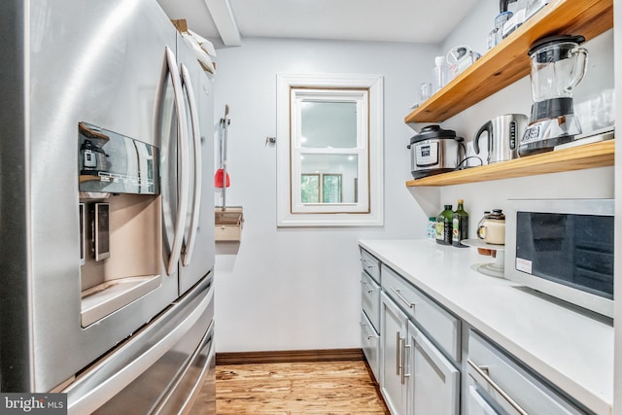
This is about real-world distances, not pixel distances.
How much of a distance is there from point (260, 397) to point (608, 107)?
217 centimetres

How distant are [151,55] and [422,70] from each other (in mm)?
2043

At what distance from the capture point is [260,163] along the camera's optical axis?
2.18m

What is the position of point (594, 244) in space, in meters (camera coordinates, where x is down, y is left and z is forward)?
(0.09, -0.73, 0.77)

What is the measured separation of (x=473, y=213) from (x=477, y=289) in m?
0.96

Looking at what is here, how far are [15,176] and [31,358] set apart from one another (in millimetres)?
292

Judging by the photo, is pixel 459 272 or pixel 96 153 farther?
pixel 459 272

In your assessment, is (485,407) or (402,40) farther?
(402,40)

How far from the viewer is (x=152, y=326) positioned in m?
0.79

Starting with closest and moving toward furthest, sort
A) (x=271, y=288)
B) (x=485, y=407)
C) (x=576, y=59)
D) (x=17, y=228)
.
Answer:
(x=17, y=228) < (x=485, y=407) < (x=576, y=59) < (x=271, y=288)

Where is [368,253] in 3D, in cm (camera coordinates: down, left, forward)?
(31, -39, 202)

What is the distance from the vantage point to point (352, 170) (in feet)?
7.65

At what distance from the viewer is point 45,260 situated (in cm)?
49

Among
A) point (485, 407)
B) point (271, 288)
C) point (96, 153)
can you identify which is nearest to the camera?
point (96, 153)

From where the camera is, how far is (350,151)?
2283 mm

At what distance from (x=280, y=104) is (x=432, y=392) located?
6.27 feet

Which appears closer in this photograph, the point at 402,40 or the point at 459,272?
the point at 459,272

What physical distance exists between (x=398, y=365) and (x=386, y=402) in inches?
15.1

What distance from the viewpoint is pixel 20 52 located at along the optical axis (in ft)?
1.52

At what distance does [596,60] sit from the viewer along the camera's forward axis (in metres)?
1.07

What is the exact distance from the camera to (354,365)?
2162mm

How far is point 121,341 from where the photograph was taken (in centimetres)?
69

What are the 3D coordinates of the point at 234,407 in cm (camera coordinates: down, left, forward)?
(117, 45, 174)
